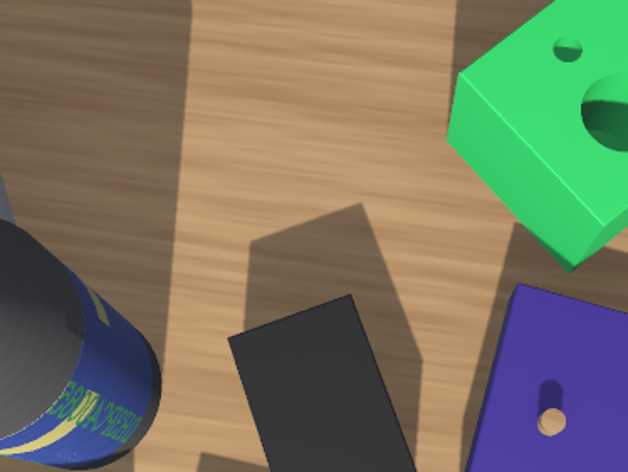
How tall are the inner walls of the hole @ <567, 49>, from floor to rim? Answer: approximately 0.6 centimeters
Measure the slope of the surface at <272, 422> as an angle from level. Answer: approximately 0 degrees
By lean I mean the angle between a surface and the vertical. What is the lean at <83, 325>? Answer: approximately 0 degrees
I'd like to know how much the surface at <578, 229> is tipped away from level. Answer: approximately 90 degrees
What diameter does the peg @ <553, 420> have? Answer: approximately 0.7 centimeters
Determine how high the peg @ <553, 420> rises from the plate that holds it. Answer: approximately 0.8 centimeters
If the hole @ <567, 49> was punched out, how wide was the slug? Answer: approximately 0.8 centimeters
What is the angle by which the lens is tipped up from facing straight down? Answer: approximately 17 degrees
